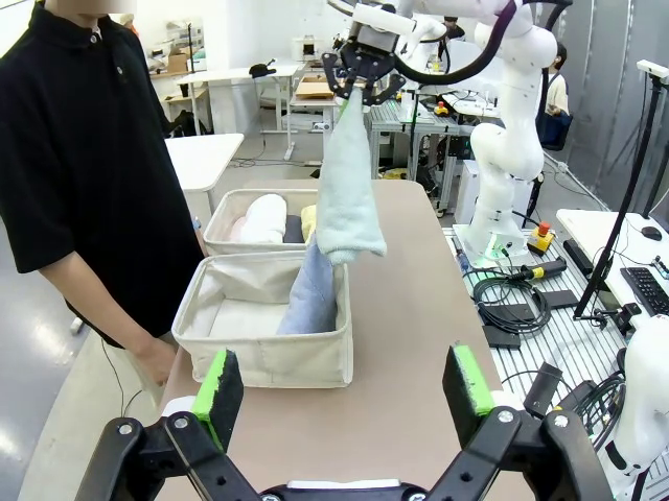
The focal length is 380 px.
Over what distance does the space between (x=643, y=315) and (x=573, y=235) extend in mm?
410

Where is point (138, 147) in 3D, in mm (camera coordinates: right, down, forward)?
(-349, -193, 599)

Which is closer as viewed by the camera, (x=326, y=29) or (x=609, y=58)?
(x=609, y=58)

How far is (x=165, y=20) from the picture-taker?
3553 mm

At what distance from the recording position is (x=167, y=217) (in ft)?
2.367

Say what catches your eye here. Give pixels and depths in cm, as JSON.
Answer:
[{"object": "towel", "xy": [348, 198], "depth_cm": 47.4}]

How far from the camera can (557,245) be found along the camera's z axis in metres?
1.181

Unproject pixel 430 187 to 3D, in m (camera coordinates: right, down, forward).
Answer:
(0.761, -0.535, 2.880)

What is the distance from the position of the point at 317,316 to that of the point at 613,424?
0.519 metres

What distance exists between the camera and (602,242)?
1.082m

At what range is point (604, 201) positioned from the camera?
3.233 m

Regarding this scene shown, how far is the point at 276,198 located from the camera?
886mm

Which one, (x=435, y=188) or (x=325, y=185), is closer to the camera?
(x=325, y=185)

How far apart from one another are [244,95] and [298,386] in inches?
163.63

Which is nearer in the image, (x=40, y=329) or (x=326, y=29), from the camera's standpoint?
(x=40, y=329)

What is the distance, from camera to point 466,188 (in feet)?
8.047

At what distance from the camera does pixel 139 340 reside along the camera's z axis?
26.46 inches

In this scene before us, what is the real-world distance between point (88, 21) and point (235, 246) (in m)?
0.504
